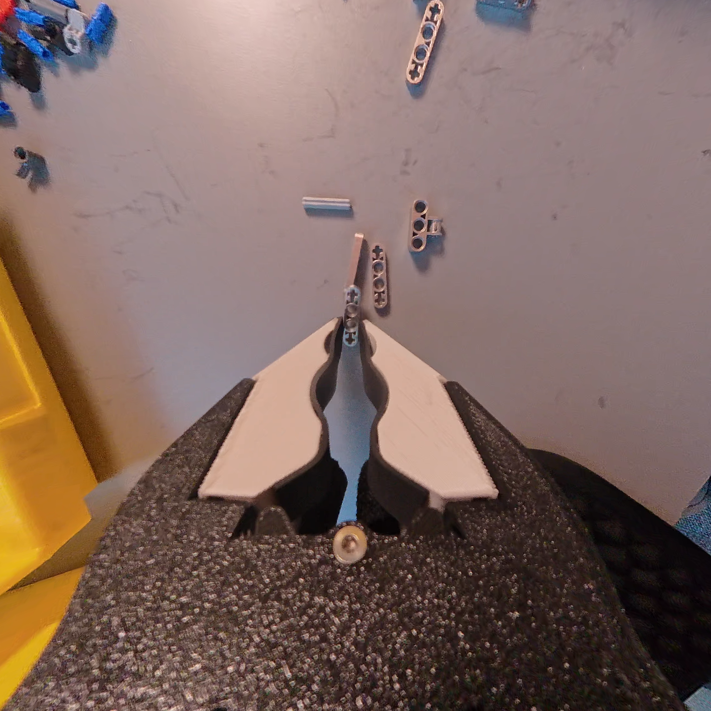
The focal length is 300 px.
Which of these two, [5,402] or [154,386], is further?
[154,386]

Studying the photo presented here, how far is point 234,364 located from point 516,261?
0.517 feet

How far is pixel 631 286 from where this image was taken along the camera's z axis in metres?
0.146

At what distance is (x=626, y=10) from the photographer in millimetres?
126

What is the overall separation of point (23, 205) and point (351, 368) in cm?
19.3

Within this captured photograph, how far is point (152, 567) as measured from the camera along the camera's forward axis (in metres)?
0.052

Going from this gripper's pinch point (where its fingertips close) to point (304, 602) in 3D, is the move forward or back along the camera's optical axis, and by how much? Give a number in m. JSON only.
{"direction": "back", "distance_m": 0.107}

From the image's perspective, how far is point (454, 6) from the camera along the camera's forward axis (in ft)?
0.426

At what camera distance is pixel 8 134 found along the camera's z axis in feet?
0.494

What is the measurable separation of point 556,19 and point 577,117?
0.040m

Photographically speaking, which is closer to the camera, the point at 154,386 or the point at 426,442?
the point at 426,442

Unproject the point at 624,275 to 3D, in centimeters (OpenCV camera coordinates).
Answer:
(13.1, -3.9, 14.5)

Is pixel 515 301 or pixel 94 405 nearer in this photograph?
pixel 515 301

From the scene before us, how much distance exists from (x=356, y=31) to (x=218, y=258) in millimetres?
121

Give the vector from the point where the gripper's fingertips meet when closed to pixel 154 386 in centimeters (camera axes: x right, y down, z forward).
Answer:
(-11.6, 3.2, 2.0)

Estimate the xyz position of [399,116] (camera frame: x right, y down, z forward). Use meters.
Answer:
(0.020, -0.111, 0.139)

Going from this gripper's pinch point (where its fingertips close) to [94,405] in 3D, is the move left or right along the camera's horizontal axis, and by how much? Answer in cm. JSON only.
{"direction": "left", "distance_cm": 15.4}

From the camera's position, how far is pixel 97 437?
180mm

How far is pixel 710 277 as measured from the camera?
14.3 centimetres

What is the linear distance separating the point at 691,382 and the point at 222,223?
0.830 ft

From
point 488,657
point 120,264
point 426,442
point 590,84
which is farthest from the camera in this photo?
point 120,264

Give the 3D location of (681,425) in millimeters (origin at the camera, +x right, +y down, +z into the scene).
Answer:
(171, 37, 156)

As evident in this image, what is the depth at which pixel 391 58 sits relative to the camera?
135mm

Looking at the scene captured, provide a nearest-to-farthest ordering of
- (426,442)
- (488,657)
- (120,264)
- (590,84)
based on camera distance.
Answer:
(488,657) < (426,442) < (590,84) < (120,264)

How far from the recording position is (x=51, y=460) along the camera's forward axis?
0.483 feet

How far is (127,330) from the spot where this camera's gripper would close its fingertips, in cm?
12.8

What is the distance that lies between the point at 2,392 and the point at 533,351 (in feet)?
0.830
